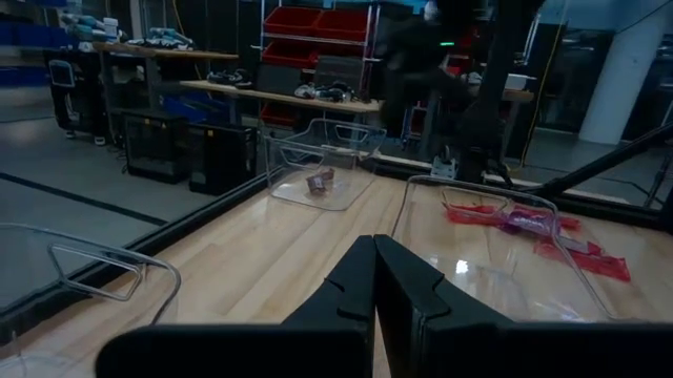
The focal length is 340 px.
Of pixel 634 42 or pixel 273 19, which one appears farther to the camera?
pixel 634 42

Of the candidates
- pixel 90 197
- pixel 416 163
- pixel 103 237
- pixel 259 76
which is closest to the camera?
pixel 416 163

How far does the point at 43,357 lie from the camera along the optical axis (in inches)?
10.13

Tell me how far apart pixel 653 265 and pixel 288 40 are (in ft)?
11.879

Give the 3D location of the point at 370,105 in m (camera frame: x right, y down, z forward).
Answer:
(0.241, -0.668, 2.608)

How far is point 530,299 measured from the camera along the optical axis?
39.0 cm

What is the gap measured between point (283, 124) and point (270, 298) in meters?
3.531

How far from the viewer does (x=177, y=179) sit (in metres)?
2.736

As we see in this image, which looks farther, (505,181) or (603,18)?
(603,18)

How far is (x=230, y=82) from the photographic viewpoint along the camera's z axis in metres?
2.873

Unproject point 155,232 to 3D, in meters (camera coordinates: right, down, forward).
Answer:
(-0.226, 0.049, 0.416)

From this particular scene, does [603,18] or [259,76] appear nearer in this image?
[259,76]

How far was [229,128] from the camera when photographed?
2451 mm

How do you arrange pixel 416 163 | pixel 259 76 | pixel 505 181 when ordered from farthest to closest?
pixel 259 76 > pixel 416 163 > pixel 505 181

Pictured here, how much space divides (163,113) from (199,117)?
16.01 inches

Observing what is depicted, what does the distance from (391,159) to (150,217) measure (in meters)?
1.880

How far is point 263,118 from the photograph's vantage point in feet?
12.324

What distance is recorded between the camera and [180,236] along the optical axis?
17.07 inches

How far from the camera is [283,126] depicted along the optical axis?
373.6 centimetres

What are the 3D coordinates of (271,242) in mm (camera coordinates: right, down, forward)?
(-89, 65, 452)

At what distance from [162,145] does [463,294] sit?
9.792 ft

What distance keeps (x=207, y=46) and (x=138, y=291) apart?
159.16 inches

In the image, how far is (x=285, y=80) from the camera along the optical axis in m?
2.674
